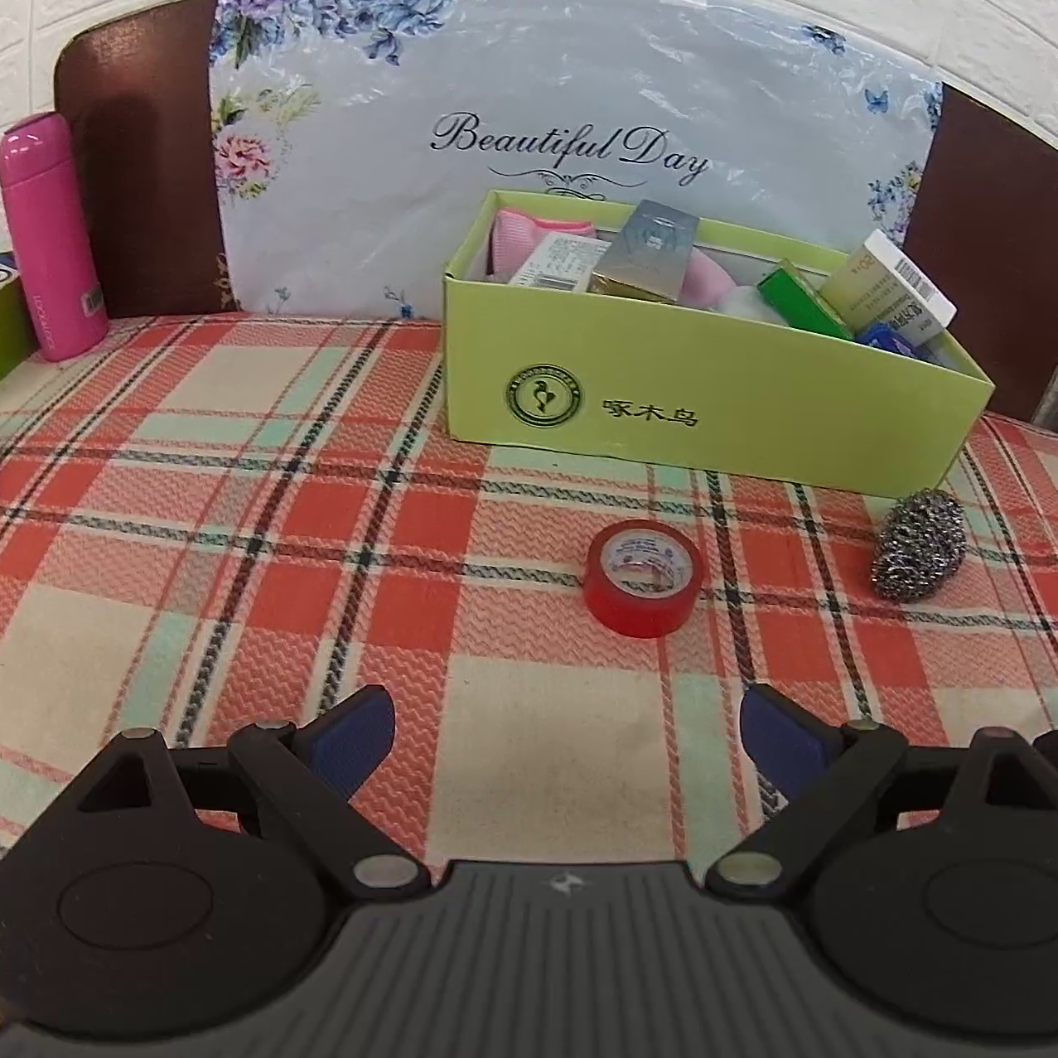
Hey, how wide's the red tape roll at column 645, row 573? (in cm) 4.4 cm
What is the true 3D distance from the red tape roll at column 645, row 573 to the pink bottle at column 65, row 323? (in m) 0.460 m
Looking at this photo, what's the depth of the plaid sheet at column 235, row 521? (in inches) 9.8 in
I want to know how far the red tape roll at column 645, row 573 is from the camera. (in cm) 23.6 cm
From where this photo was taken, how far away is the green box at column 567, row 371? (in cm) 27.2 cm
